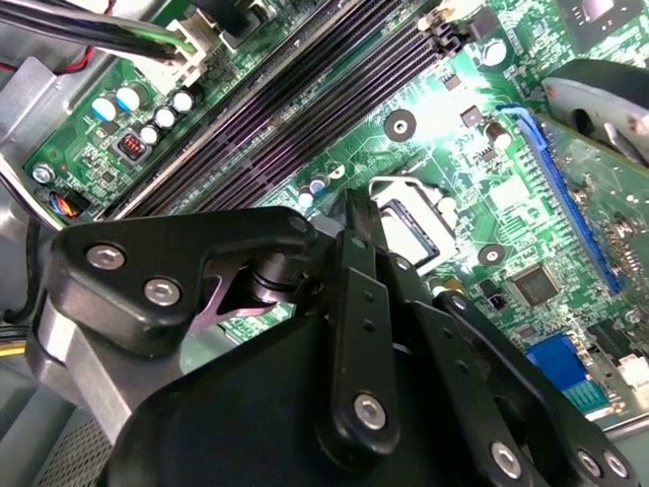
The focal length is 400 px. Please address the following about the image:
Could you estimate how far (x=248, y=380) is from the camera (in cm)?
6.7

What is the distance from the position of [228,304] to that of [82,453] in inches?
4.99

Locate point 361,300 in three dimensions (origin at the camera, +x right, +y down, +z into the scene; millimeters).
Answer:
(9, 14, 91)

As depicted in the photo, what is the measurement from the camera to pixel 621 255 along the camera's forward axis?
0.454 feet

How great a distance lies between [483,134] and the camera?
0.152 m

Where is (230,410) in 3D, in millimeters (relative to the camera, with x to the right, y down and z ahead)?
(-14, 26, 61)

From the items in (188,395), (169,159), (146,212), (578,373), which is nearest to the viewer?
(188,395)

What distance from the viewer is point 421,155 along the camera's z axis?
156 mm

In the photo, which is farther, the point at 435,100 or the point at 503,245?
the point at 503,245

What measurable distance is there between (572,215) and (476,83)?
67mm

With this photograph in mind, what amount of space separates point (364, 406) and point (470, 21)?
11.0 centimetres

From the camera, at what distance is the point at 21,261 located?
192 mm

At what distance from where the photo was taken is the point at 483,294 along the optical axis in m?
0.194

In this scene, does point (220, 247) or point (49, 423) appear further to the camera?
point (49, 423)

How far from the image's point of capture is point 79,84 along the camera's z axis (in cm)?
14.7

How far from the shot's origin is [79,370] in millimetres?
72

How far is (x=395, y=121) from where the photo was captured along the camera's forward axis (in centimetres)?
14.8

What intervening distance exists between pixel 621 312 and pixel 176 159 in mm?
219

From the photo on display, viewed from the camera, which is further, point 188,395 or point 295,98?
point 295,98

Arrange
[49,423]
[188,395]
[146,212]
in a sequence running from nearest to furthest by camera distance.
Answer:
[188,395]
[146,212]
[49,423]

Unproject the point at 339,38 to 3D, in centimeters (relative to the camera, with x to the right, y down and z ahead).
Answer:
(0.5, -6.5, 12.8)

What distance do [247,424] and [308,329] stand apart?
27 millimetres

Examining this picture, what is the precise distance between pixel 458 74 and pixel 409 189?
0.147 feet
